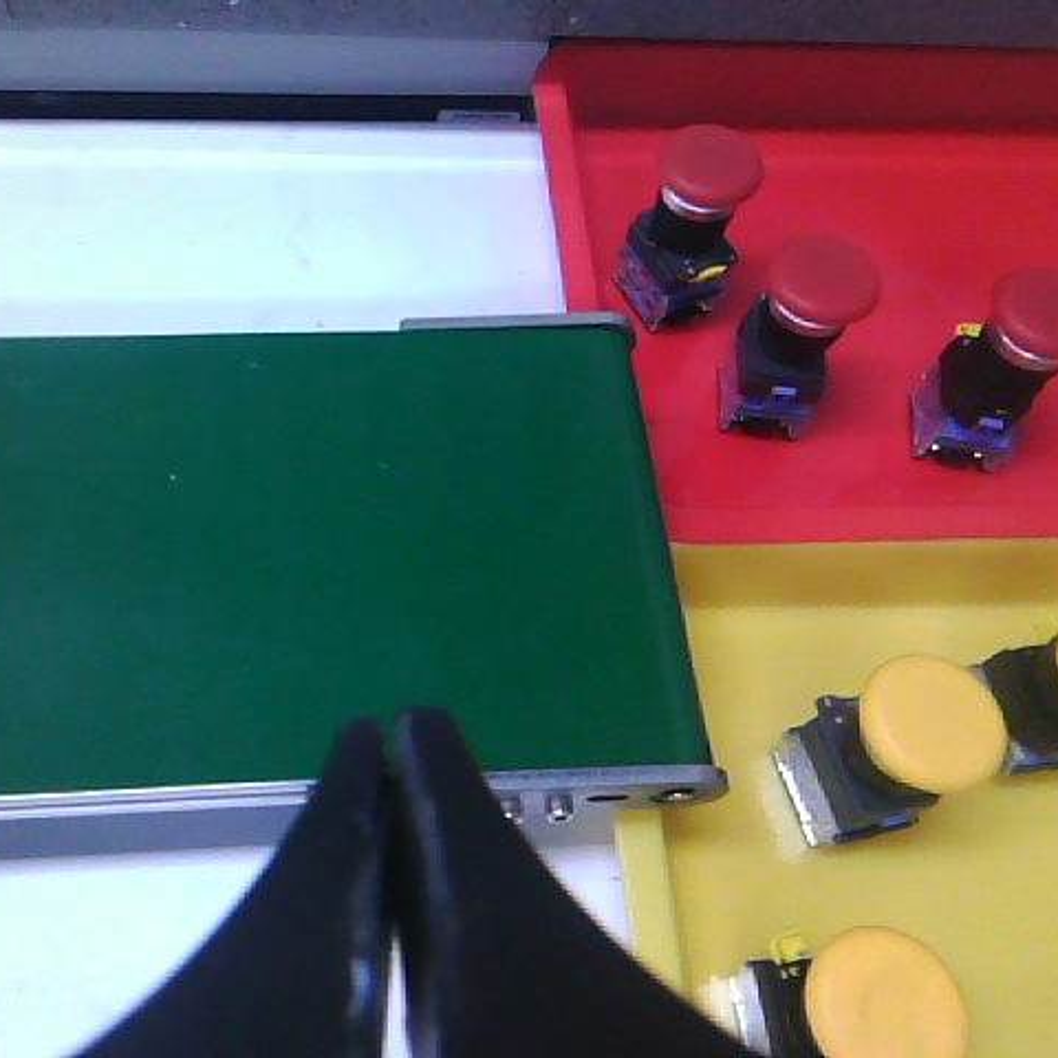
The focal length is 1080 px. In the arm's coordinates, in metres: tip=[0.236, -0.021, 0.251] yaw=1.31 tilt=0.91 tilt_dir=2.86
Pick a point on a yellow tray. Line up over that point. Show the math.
Yellow tray: pixel (995, 876)
Where the gripper would land: (400, 1045)
Gap right in the picture ≈ 0.188 m
Gap up in the picture ≈ 0.046 m
Picture right, in the arm's axes = (cos(yaw), sin(yaw)) = (cos(1.31), sin(1.31)) = (0.258, 0.966)
Picture up, in the arm's axes = (-sin(yaw), cos(yaw)) = (-0.966, 0.258)
Move = gap right * picture right + gap up * picture up = 0.188 * (0.258, 0.966) + 0.046 * (-0.966, 0.258) = (0.004, 0.193) m
New position = tip + move = (0.236, -0.021) + (0.004, 0.193) = (0.240, 0.172) m
Distance to move = sqrt(0.004^2 + 0.193^2) = 0.193 m
Lined up before the move (within 0.02 m)? 0.193 >= 0.02, so no
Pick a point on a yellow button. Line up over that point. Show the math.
Yellow button: pixel (882, 997)
Where the gripper would land: (400, 1045)
Gap right in the picture ≈ 0.114 m
Gap up in the picture ≈ 0.001 m
Picture right, in the arm's axes = (cos(yaw), sin(yaw)) = (cos(1.31), sin(1.31)) = (0.258, 0.966)
Picture up, in the arm's axes = (-sin(yaw), cos(yaw)) = (-0.966, 0.258)
Move = gap right * picture right + gap up * picture up = 0.114 * (0.258, 0.966) + 0.001 * (-0.966, 0.258) = (0.028, 0.110) m
New position = tip + move = (0.236, -0.021) + (0.028, 0.110) = (0.264, 0.089) m
Distance to move = sqrt(0.028^2 + 0.110^2) = 0.114 m
Lined up before the move (within 0.02 m)? 0.114 >= 0.02, so no
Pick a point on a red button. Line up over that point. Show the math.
Red button: pixel (710, 164)
Where the gripper would land: (400, 1045)
Gap right in the picture ≈ 0.116 m
Gap up in the picture ≈ 0.274 m
Picture right, in the arm's axes = (cos(yaw), sin(yaw)) = (cos(1.31), sin(1.31)) = (0.258, 0.966)
Picture up, in the arm's axes = (-sin(yaw), cos(yaw)) = (-0.966, 0.258)
Move = gap right * picture right + gap up * picture up = 0.116 * (0.258, 0.966) + 0.274 * (-0.966, 0.258) = (-0.235, 0.183) m
New position = tip + move = (0.236, -0.021) + (-0.235, 0.183) = (0.001, 0.162) m
Distance to move = sqrt((-0.235)^2 + 0.183^2) = 0.298 m
Lined up before the move (within 0.02 m)? 0.298 >= 0.02, so no
